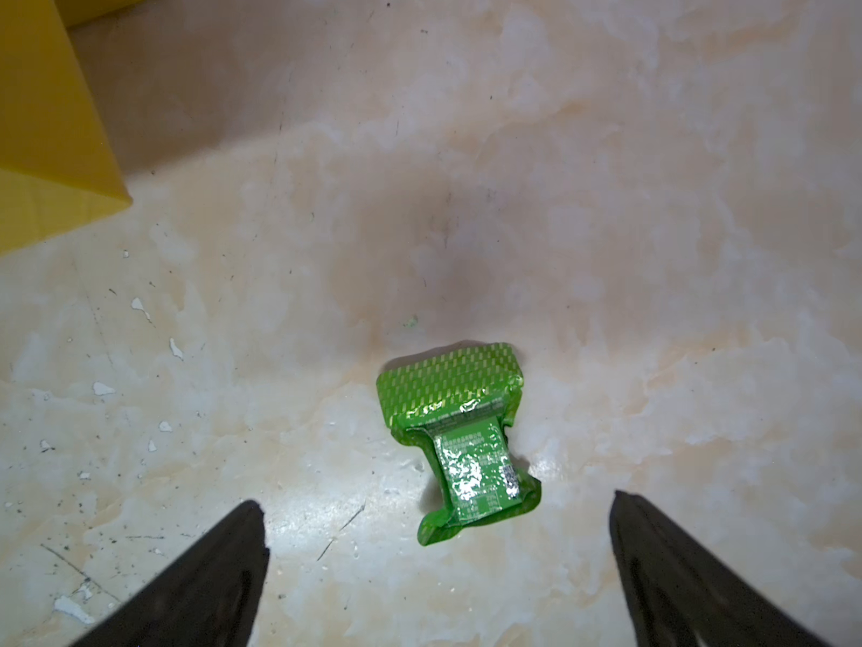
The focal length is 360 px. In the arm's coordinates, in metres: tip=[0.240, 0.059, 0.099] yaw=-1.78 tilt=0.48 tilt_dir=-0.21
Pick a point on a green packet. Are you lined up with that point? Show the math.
Green packet: pixel (451, 398)
Going straight down, the gripper lands at: (442, 429)
Error right in the image: about 0.004 m
Error up in the image: about 0.013 m
Image right, in the arm's axes = (cos(yaw), sin(yaw)) = (cos(-1.78), sin(-1.78)) = (-0.208, -0.978)
Image up, in the arm's axes = (-sin(yaw), cos(yaw)) = (0.978, -0.208)
Move = error right * image right + error up * image up = 0.004 * (-0.208, -0.978) + 0.013 * (0.978, -0.208) = (0.012, -0.007) m
Goal = tip + move = (0.240, 0.059) + (0.012, -0.007) = (0.252, 0.052) m
Distance to move = sqrt(0.012^2 + (-0.007)^2) = 0.014 m
Lined up (within 0.02 m)? 0.014 < 0.02, so yes
